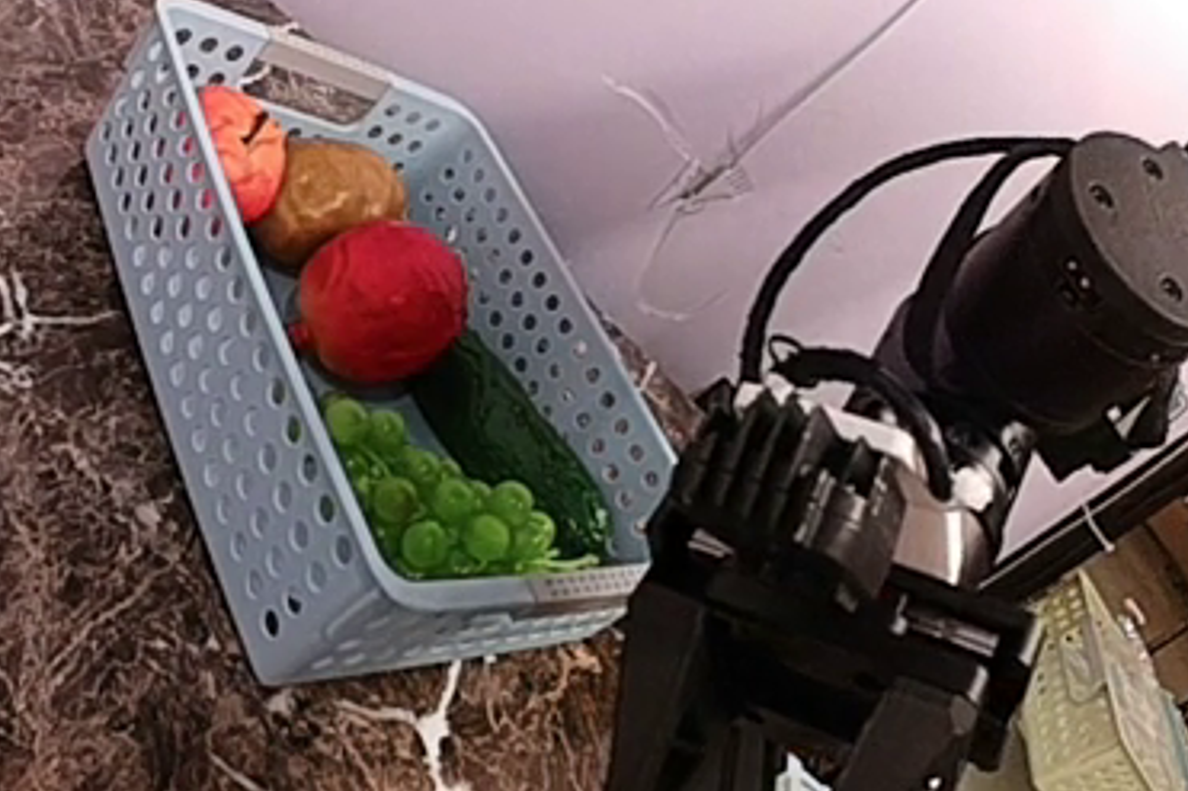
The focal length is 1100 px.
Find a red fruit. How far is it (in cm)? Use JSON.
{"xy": [385, 289], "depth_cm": 44.2}
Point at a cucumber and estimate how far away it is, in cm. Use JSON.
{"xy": [469, 395], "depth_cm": 50.2}
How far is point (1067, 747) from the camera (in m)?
0.77
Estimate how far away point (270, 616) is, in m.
0.35
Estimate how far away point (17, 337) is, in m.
0.36
